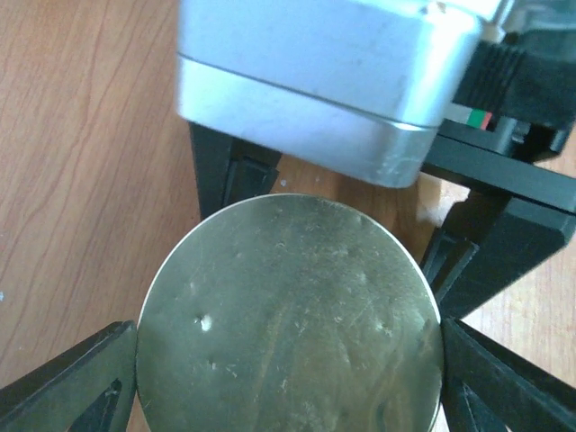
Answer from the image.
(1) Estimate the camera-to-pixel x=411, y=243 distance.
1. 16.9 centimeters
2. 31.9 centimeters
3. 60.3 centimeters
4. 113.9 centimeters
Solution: 1.
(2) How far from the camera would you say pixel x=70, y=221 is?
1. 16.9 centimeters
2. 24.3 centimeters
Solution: 1.
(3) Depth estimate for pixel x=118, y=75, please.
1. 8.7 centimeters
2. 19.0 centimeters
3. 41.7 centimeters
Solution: 2.
